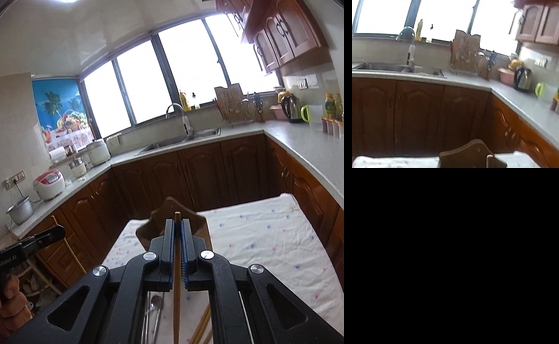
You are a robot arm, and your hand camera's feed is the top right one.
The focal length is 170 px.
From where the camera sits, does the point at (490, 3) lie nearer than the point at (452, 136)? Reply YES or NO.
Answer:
NO.
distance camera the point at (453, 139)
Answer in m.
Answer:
1.21 metres.
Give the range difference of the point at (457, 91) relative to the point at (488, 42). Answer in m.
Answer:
-0.59 metres.
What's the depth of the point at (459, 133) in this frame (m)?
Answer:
1.21 metres.
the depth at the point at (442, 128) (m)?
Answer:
1.19 metres.
